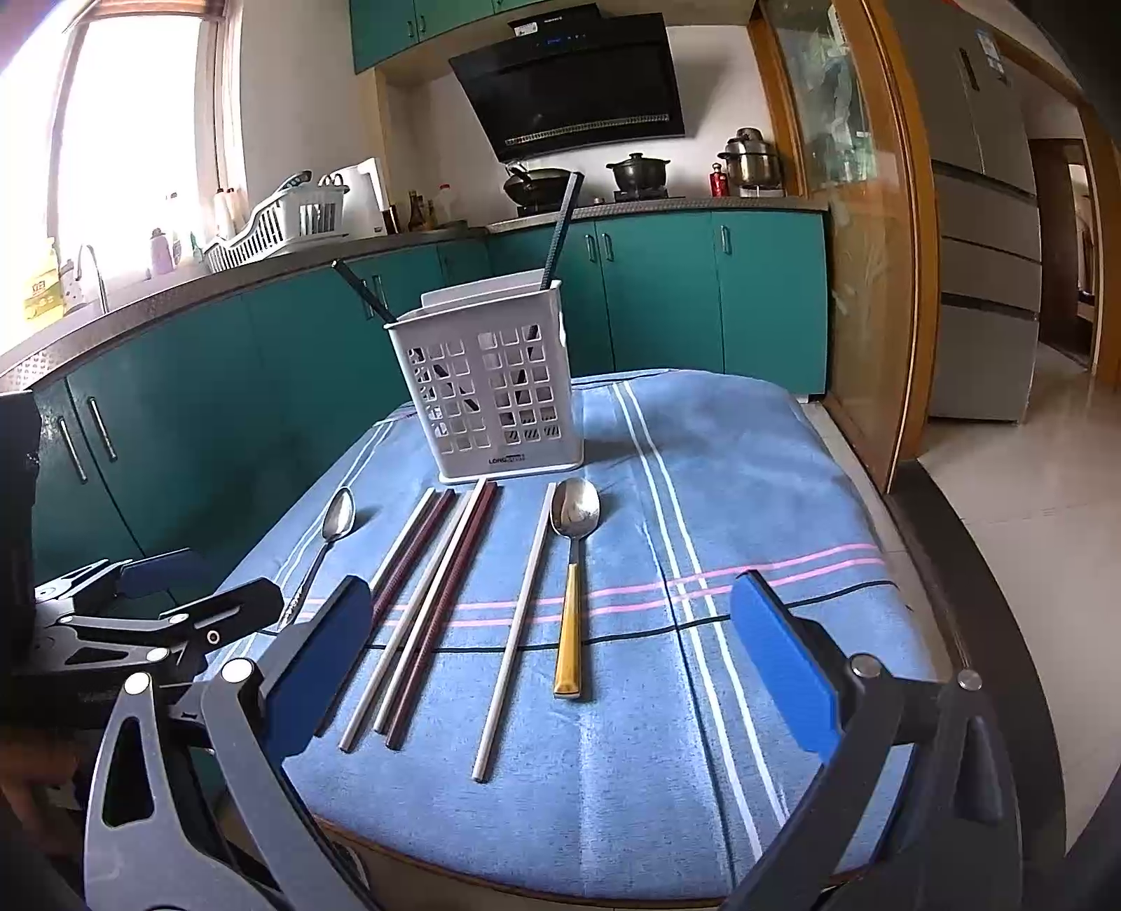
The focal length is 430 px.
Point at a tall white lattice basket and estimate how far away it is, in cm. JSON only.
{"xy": [480, 352], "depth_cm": 33.3}
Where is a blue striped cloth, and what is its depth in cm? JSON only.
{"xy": [656, 785], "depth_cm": 13.8}
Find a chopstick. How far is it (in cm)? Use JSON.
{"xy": [543, 523], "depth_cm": 31.5}
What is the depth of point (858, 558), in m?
0.221
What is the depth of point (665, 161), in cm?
140.2
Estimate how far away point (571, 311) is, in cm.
156.9
